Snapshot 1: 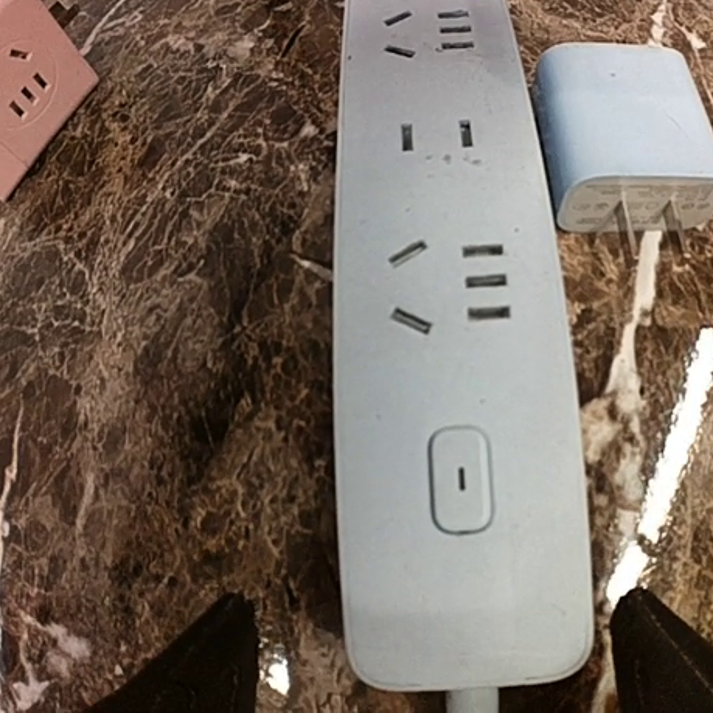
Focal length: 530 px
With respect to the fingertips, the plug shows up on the right side of the frame.
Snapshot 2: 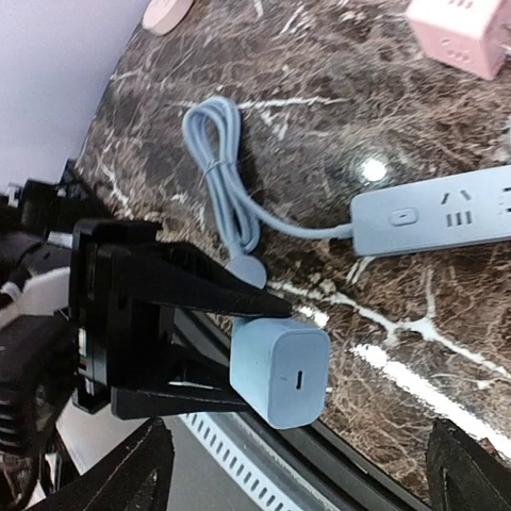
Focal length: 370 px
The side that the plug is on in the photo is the right.
